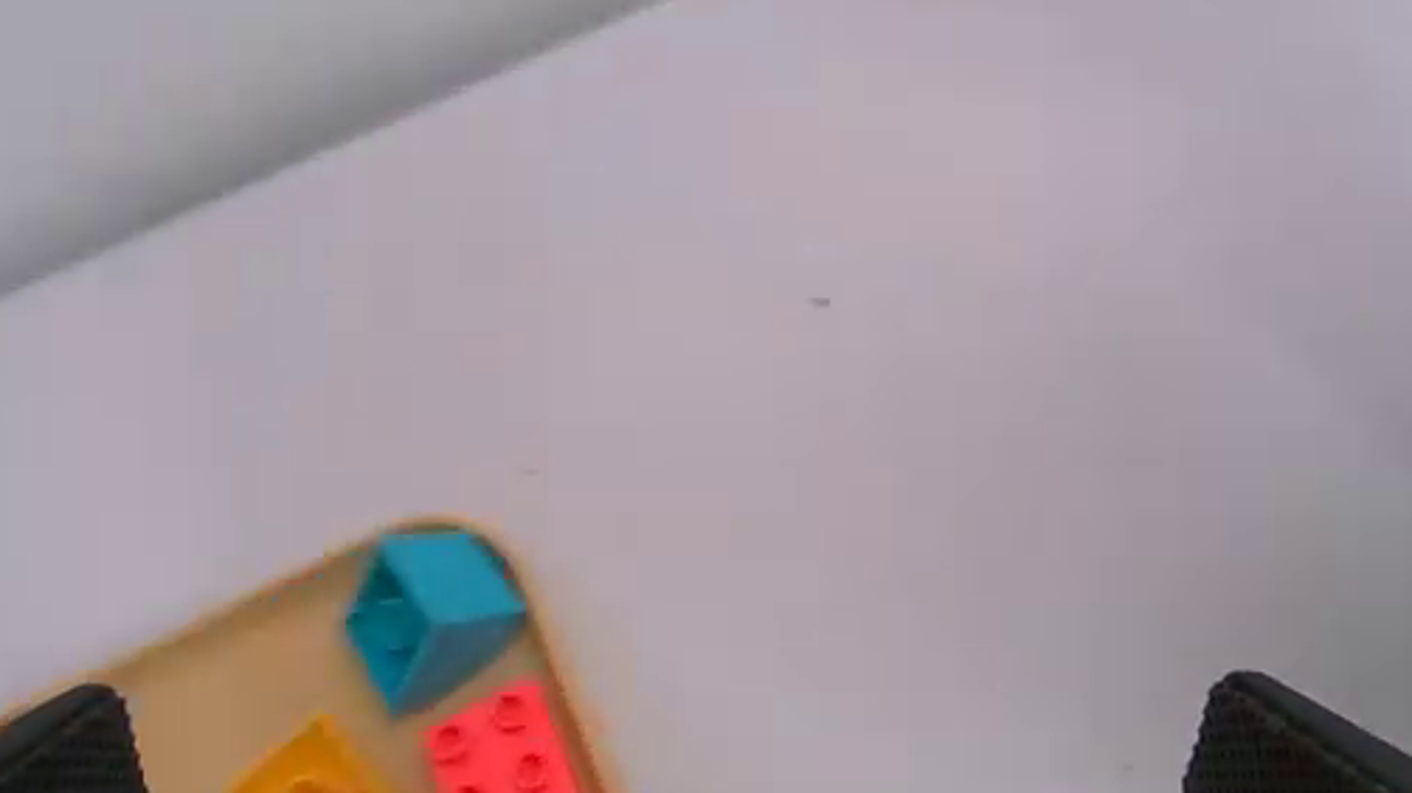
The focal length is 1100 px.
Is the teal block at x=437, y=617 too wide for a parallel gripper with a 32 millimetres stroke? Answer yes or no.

yes

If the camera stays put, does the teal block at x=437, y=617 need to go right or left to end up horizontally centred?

right

